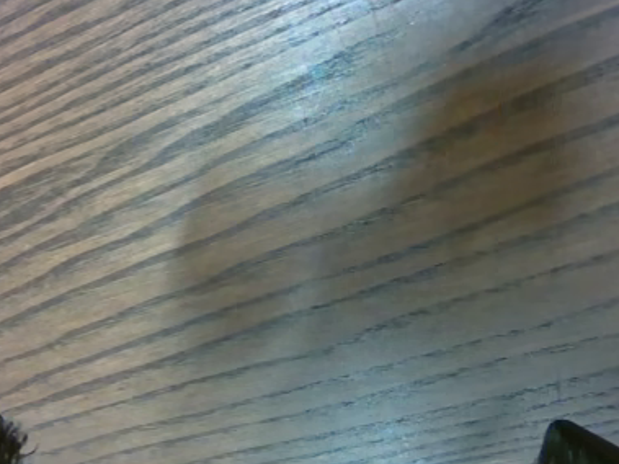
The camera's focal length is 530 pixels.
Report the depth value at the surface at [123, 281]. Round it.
15 cm

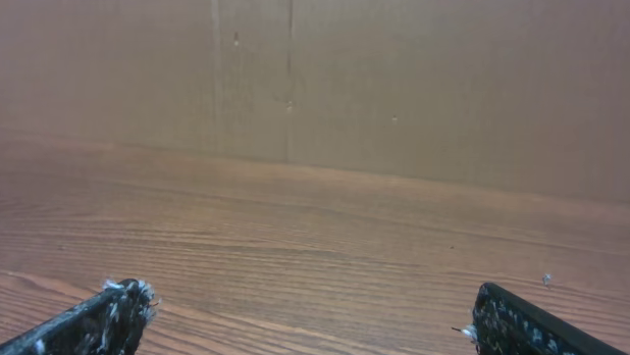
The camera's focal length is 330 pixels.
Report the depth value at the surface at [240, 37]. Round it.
58 cm

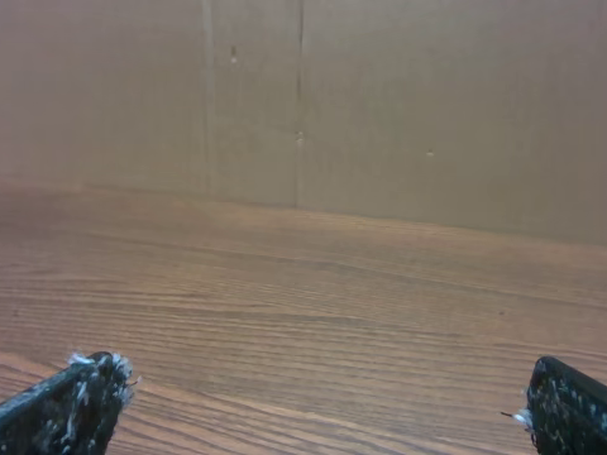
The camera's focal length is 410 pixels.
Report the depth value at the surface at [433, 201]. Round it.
60 cm

